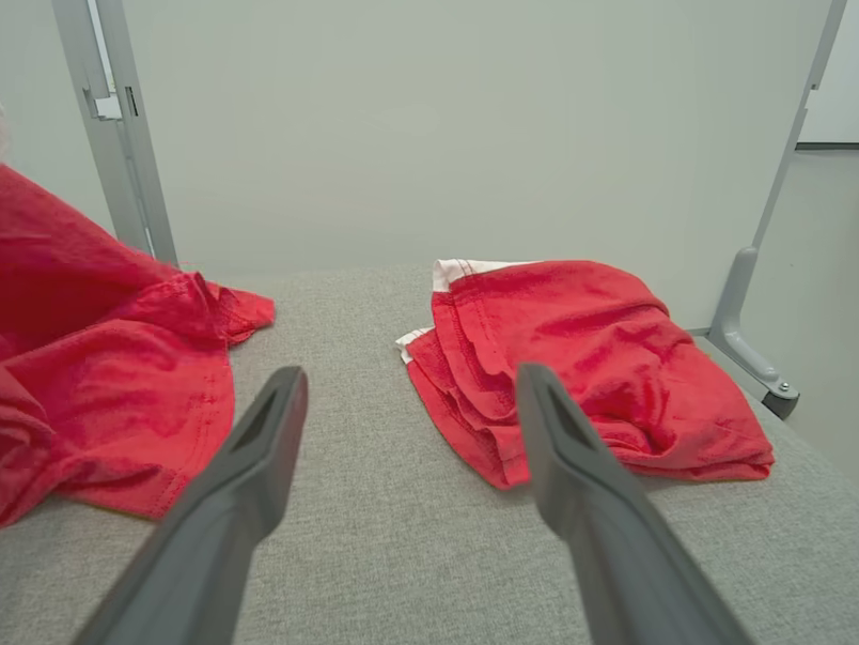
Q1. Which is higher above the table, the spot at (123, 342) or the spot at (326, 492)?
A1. The spot at (123, 342).

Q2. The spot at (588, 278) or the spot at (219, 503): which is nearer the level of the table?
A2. The spot at (588, 278).

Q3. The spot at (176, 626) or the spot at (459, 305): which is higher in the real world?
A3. The spot at (176, 626).

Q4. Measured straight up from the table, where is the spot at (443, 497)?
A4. 0.0 cm.

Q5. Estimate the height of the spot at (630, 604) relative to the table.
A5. 15.3 cm.

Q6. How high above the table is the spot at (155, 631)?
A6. 15.1 cm.

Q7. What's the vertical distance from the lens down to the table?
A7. 21.2 cm.

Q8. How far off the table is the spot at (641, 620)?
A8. 15.3 cm.

